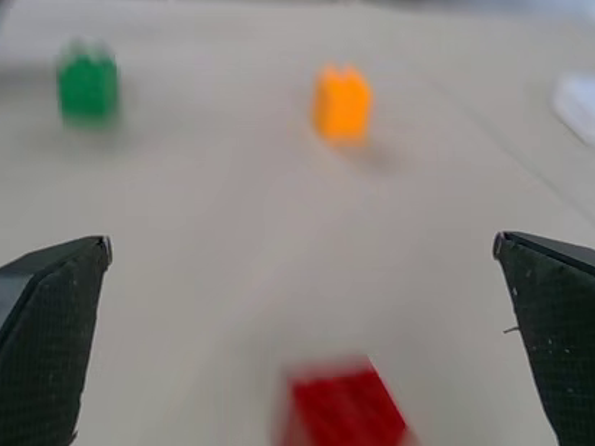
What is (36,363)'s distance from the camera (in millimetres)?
70

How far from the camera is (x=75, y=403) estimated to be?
0.08m

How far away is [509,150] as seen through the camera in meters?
0.43

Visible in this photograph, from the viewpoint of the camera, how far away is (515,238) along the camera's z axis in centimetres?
9.8

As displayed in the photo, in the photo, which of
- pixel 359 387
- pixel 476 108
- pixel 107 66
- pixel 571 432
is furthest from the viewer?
pixel 476 108

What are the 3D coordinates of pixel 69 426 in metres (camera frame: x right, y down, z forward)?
(-0.032, 0.029, 0.080)

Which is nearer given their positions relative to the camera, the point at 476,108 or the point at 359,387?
the point at 359,387

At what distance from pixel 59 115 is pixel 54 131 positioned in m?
0.02

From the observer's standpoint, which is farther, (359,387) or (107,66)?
(107,66)

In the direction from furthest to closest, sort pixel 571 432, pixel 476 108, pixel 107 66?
pixel 476 108 → pixel 107 66 → pixel 571 432

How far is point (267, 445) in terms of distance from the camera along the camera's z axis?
20.2 cm

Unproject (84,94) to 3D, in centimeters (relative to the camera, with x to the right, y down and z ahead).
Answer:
(-13.6, -8.2, 35.7)

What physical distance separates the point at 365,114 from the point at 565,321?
0.32 m

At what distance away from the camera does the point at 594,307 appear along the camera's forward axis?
7.6 centimetres

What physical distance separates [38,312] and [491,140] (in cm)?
41.9

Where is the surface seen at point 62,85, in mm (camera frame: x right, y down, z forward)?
(-149, -88, 355)

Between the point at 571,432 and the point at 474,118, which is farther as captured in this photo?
the point at 474,118

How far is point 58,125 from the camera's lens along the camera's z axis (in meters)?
0.37

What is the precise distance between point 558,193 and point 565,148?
3.16 inches

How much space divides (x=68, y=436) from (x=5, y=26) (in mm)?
511

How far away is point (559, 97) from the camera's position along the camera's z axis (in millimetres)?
508

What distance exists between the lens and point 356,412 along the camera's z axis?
173mm

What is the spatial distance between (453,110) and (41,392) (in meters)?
0.45
